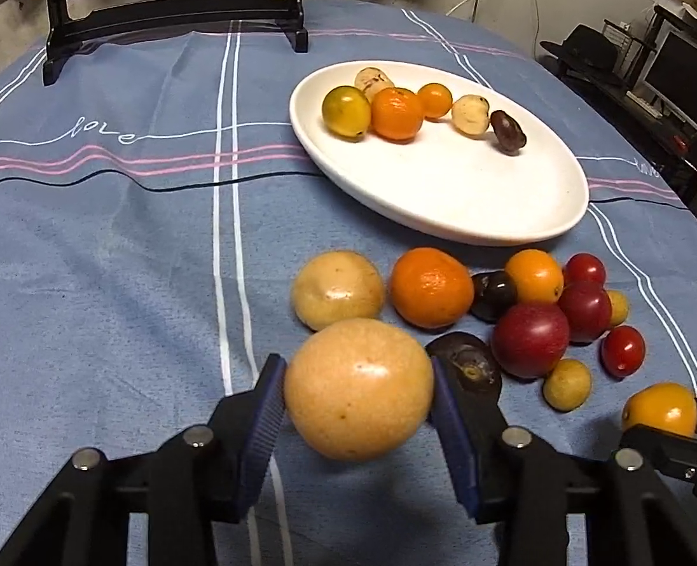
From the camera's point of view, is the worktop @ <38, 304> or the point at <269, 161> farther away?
The point at <269, 161>
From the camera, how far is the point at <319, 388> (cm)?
Around 10.3 cm
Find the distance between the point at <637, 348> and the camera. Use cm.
Around 18.9 cm
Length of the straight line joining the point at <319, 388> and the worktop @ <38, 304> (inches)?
Around 7.1 in
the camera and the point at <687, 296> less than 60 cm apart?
Yes
